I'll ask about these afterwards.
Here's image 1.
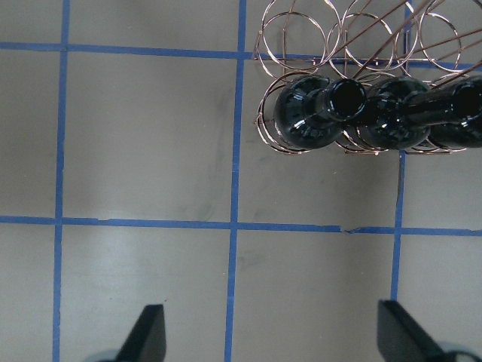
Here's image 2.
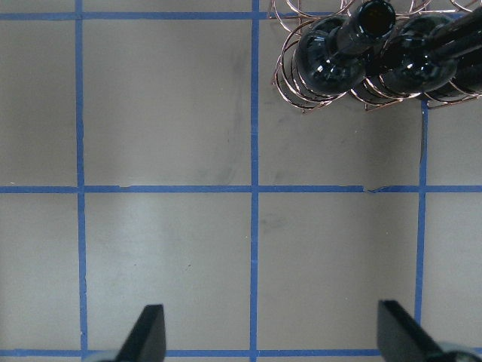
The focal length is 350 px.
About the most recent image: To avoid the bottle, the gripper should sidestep left.
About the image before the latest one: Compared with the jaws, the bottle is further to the right in the image.
